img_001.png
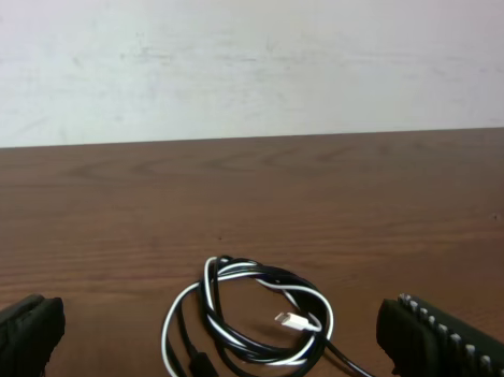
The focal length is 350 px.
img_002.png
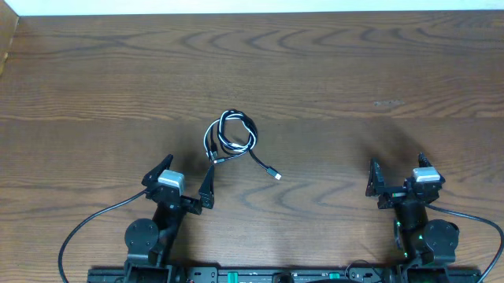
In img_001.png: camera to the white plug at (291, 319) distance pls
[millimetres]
About 293 millimeters from the camera.
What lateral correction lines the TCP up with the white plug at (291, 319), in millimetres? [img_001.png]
It comes to 58 millimeters to the right.
